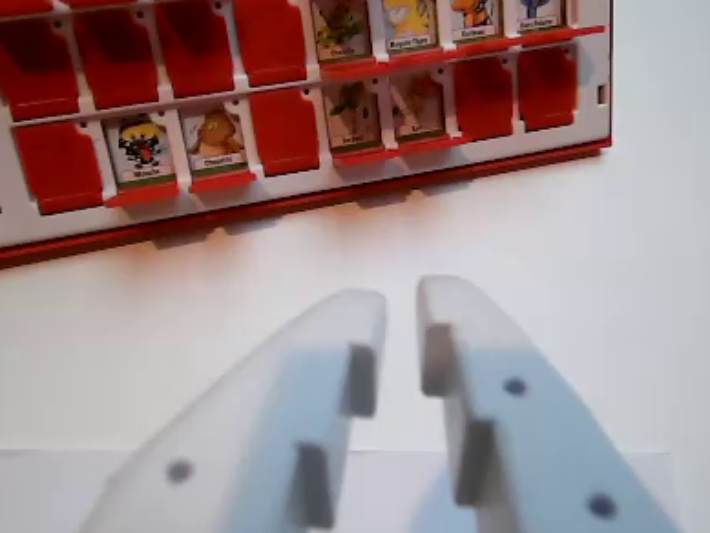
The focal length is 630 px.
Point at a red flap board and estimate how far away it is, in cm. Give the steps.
Pixel: (59, 161)
Endpoints: (51, 125), (68, 211)
Apparent size = √((68 − 51)² + (211 − 125)²) = 88 px
True size ≈ 3.6 cm
Distance = focal length × true size ÷ apparent size = 630 × 3.6 ÷ 88 = 25.8 cm
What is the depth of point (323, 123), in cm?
28.1
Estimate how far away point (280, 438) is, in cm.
7.2
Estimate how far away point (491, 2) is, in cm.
28.7
